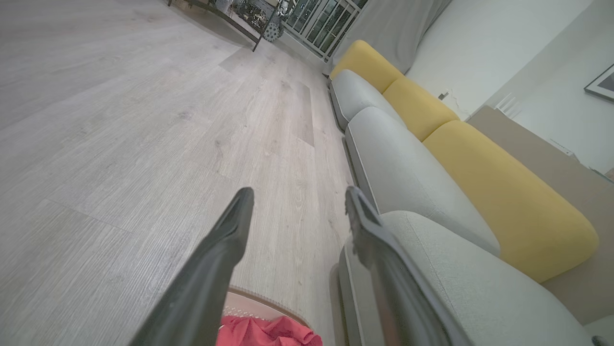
the basket near (267, 306) or the seat near (479, 288) farther away:
The seat
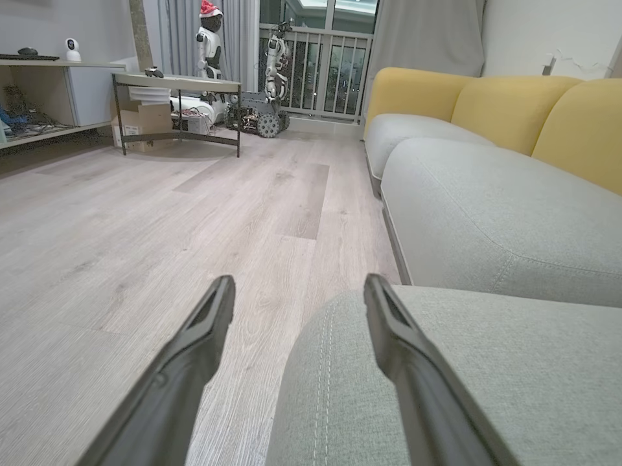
the low table near (177, 85) or the seat near (497, 376) farther away:
The low table
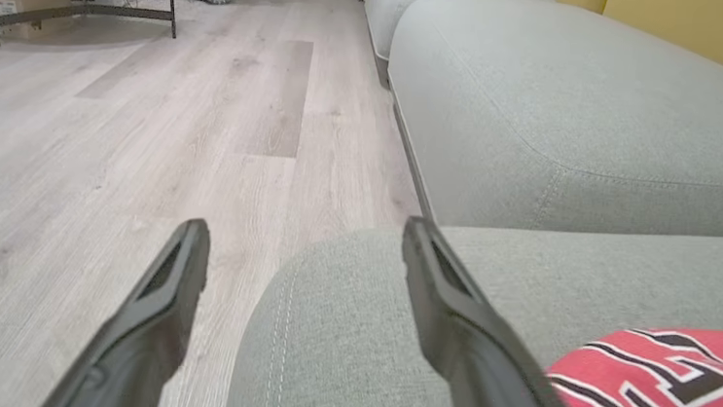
point (228, 65) or point (289, 326) farther away:
Point (228, 65)
